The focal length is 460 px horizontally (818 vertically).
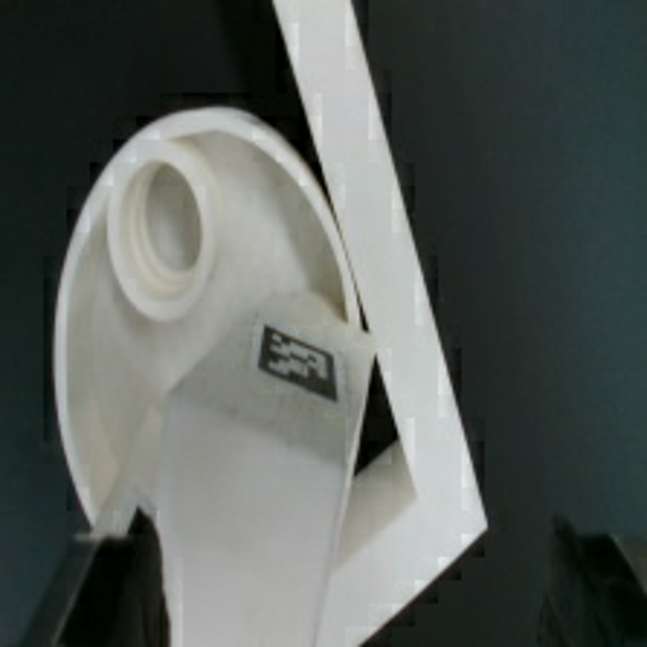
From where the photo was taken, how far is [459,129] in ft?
0.56

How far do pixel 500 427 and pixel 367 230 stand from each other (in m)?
0.09

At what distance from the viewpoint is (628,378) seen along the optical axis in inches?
7.59

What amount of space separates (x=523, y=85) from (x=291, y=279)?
0.314 feet

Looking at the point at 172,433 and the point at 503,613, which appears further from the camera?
the point at 503,613

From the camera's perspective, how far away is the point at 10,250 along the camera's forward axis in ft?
0.56

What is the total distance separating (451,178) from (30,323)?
16.2 cm

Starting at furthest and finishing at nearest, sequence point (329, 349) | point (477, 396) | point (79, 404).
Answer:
point (477, 396)
point (79, 404)
point (329, 349)

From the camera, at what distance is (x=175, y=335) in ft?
0.56

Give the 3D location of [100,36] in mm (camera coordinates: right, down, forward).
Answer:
(-77, -56, 160)

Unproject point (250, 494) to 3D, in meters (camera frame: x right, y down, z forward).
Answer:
(-0.014, 0.019, 0.090)

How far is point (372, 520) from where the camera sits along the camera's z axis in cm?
16.9

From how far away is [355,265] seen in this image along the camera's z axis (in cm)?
14.8

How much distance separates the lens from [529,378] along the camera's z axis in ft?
0.62

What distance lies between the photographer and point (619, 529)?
8.05 inches

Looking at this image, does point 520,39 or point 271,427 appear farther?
point 520,39

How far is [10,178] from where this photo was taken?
0.17m

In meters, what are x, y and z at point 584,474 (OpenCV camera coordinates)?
(0.113, 0.037, 0.199)

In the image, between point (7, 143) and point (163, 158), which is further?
point (7, 143)

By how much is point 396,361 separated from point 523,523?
89 millimetres

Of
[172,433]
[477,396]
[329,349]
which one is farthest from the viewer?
[477,396]

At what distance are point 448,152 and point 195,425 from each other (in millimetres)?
121

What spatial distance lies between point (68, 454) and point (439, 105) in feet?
0.49
